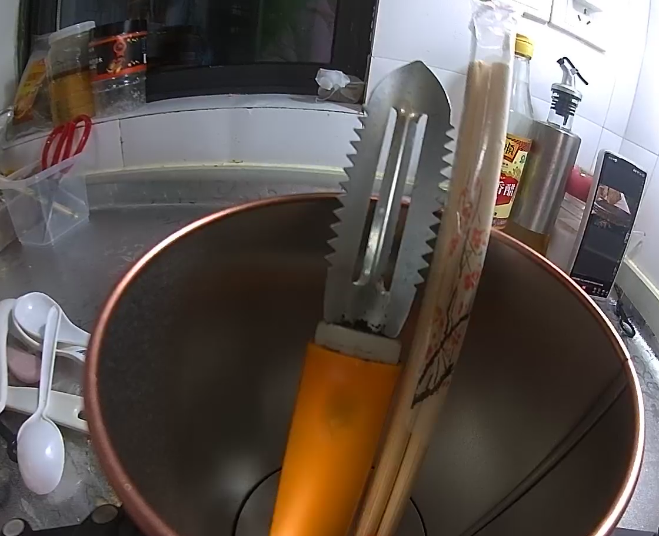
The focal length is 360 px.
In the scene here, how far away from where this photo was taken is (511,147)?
12.30 inches

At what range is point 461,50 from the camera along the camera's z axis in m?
0.34

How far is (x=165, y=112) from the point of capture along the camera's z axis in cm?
38.8

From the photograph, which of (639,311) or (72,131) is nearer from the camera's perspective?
(639,311)

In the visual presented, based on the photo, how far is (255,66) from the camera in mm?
457

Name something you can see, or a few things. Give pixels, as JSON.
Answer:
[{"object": "cup", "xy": [622, 394]}]

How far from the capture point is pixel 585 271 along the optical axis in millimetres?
331

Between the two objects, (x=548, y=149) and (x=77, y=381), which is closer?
(x=77, y=381)

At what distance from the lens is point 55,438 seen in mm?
141

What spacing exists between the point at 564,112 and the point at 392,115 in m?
0.35

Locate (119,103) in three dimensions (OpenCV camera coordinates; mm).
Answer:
(-282, -238, 397)

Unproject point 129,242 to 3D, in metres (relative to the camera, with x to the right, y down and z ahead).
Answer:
(-0.219, -0.036, 0.354)

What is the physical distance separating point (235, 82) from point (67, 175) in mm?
259

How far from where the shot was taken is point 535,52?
320 millimetres

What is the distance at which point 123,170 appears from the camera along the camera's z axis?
0.42 metres

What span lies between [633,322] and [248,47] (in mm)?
630

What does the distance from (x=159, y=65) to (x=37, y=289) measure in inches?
14.95

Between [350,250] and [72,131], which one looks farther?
[72,131]
